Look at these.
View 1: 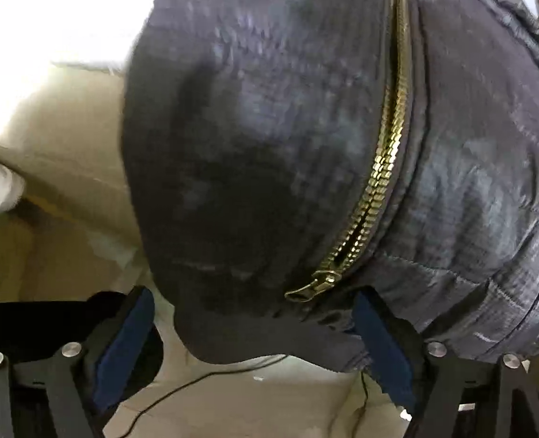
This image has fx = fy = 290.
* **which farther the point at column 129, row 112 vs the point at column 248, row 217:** the point at column 248, row 217
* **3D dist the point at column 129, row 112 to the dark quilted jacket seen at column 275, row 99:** 0.053 metres
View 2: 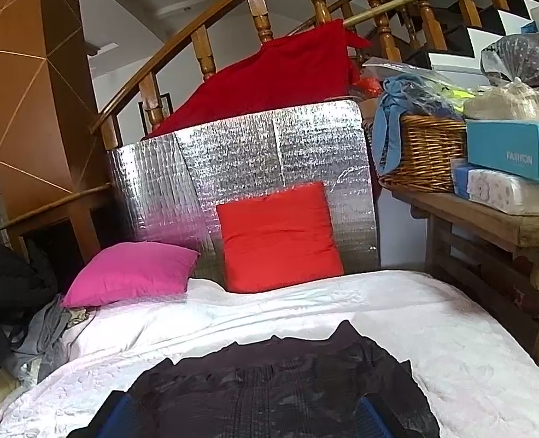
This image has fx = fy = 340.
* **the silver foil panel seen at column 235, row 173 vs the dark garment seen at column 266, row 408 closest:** the dark garment
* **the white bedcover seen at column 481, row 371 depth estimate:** 0.491 metres
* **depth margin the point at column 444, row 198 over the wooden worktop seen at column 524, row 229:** 0.312 metres
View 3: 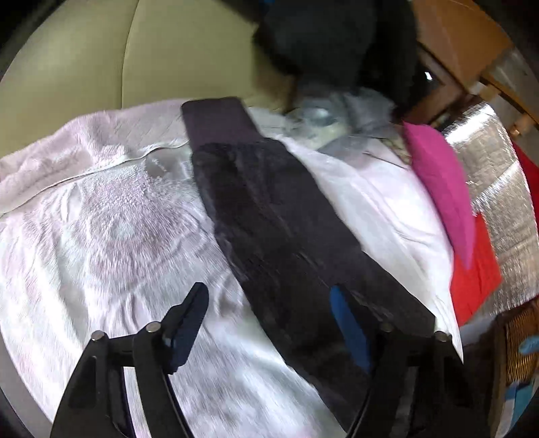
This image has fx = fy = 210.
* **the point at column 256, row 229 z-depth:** 0.172 metres
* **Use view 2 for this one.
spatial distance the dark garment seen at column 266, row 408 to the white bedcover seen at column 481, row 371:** 0.409 metres
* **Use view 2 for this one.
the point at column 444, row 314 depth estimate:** 0.709 metres
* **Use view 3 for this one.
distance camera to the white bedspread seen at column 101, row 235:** 0.114 metres
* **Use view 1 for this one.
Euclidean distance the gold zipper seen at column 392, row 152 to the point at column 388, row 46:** 0.042 metres
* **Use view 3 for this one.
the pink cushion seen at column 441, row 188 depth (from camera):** 0.360 metres
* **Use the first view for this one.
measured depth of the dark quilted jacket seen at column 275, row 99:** 0.089 metres
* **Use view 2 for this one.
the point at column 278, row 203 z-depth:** 1.253 metres
